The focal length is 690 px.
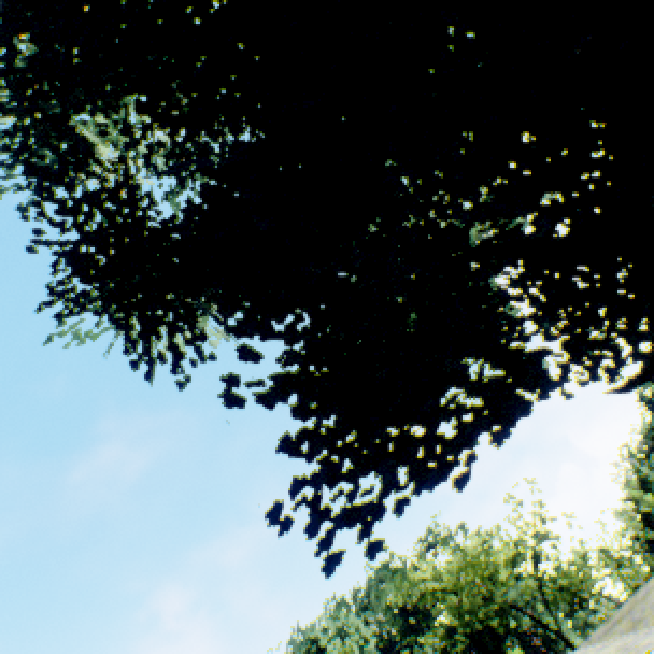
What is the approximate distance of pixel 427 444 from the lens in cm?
1131

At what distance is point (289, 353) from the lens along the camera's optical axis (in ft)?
38.4

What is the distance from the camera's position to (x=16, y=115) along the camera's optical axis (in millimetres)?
18391

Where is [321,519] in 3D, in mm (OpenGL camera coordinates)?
(-136, -3104, -11844)

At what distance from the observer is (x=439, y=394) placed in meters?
12.2

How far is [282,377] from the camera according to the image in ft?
39.5

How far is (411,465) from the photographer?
36.9ft

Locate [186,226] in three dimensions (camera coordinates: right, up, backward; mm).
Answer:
(-2575, 1851, -12170)

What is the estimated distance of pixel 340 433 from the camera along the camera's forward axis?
1287 centimetres

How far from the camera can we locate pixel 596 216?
11.0m

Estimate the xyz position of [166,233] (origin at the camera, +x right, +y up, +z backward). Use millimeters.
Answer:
(-3784, 2244, -15746)

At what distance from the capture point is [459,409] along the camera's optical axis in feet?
37.0
